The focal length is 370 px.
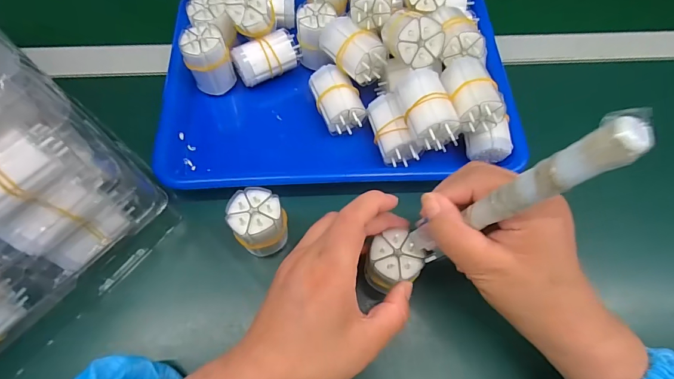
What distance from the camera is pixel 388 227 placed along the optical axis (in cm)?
26.8

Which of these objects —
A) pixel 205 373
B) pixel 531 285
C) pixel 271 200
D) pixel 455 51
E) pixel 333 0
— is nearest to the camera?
pixel 531 285

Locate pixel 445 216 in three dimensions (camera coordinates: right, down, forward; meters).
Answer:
(0.065, 0.017, 0.224)

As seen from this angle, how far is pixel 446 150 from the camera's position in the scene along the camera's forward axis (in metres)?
0.350

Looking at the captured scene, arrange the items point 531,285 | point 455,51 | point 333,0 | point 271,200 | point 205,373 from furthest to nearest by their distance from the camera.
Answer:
1. point 333,0
2. point 455,51
3. point 271,200
4. point 205,373
5. point 531,285

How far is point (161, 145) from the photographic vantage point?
13.07 inches

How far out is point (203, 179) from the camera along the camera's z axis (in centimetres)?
34.1

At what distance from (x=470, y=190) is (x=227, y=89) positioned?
0.264 meters

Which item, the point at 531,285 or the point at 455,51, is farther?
the point at 455,51

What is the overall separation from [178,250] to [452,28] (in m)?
0.310

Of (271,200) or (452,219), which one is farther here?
(271,200)

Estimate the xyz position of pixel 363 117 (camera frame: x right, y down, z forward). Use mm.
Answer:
(25, -68, 353)

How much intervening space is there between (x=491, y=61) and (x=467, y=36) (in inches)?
2.72

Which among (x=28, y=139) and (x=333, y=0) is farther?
(x=333, y=0)

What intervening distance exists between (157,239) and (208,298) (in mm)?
70

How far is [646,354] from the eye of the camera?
0.228m

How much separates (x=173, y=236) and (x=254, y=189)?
10.1cm

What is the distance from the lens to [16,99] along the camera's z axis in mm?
245

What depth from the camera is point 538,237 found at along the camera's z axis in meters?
0.207

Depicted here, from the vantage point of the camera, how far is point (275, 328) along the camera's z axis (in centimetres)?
22.5

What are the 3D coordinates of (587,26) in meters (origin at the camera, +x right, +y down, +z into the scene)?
(0.478, -0.310, 0.707)

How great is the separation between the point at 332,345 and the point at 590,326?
0.149 meters

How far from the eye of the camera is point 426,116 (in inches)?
11.52
